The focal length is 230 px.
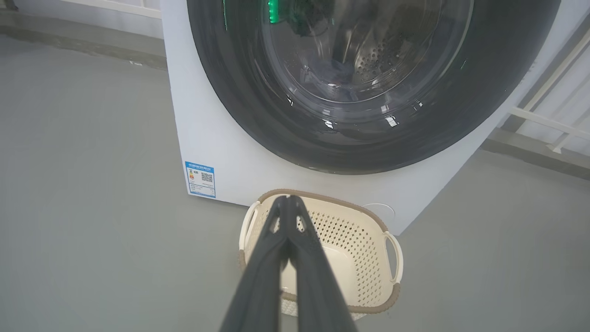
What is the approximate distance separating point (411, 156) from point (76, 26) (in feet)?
4.506

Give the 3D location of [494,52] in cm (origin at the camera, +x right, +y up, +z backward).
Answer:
(29.1, 18.2, -30.7)

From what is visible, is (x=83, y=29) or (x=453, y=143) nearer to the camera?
(x=453, y=143)

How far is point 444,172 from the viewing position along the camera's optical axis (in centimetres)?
45.7

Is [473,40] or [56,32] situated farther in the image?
[56,32]

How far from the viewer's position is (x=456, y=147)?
0.417 metres

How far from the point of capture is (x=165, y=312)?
1.308 ft

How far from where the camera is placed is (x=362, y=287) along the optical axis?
44.7cm

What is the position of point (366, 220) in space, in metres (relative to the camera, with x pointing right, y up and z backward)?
(0.159, -0.096, -0.495)

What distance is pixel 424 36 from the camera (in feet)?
1.137

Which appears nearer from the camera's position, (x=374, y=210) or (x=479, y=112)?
(x=479, y=112)

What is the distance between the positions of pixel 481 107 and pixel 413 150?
119 millimetres

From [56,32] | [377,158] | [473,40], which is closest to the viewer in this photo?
[473,40]

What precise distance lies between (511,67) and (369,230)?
364 millimetres

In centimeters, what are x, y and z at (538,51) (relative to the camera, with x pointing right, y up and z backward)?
(33.5, 17.3, -28.1)

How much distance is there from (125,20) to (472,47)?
4.024 ft

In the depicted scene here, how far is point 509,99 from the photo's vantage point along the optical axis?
33.1cm

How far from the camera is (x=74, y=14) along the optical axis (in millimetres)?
879

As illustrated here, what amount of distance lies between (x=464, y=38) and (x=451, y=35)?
0.72 inches

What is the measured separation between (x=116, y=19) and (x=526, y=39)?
131.5 cm

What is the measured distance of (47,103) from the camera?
25.70 inches

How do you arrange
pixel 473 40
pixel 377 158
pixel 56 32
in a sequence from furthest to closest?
pixel 56 32, pixel 377 158, pixel 473 40

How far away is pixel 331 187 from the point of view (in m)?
0.543
